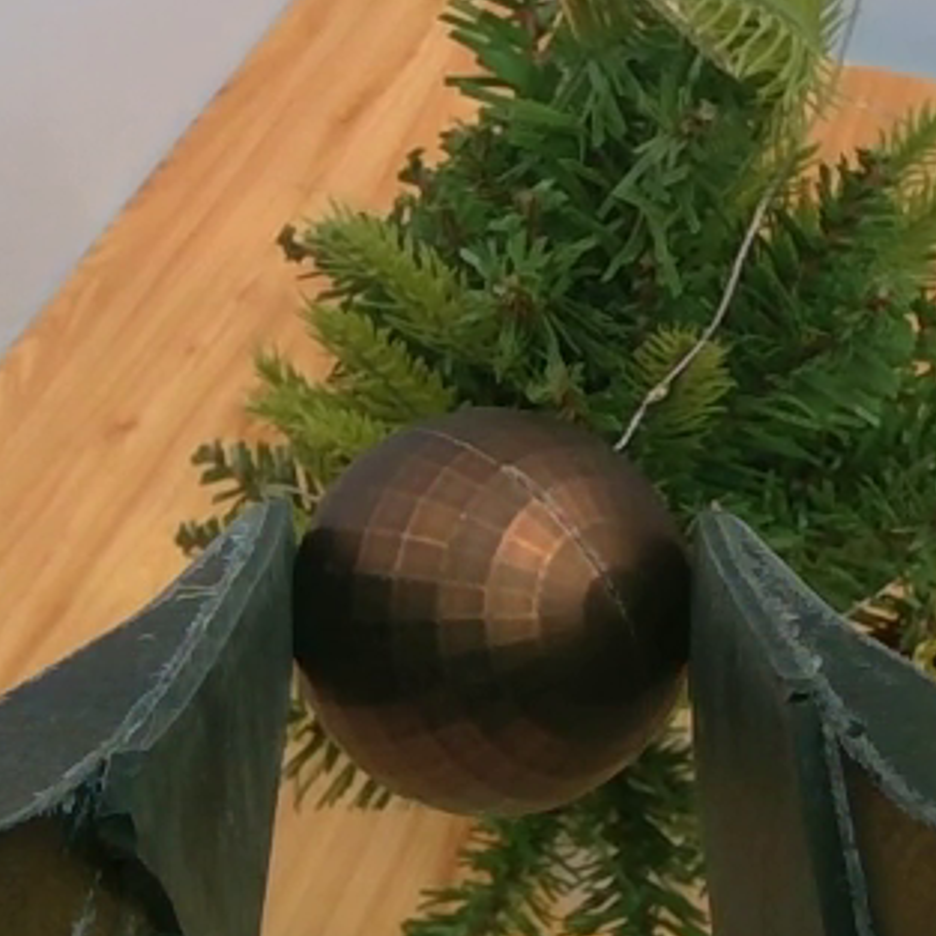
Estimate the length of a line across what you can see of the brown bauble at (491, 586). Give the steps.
Real span ≈ 4.5 cm
Edges: (491, 408), (491, 814)
Span in the image = 814 − 408 = 406 px
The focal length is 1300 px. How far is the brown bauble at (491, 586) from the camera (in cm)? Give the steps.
Depth = focal length × real span ÷ span in the image = 1300 × 4.5 ÷ 406 = 14.4 cm
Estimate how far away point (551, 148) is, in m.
0.227
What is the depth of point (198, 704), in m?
0.092
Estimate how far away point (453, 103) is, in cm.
79.7
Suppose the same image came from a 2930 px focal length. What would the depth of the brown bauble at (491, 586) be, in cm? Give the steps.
Depth = focal length × real span ÷ span in the image = 2930 × 4.5 ÷ 406 = 32.5 cm
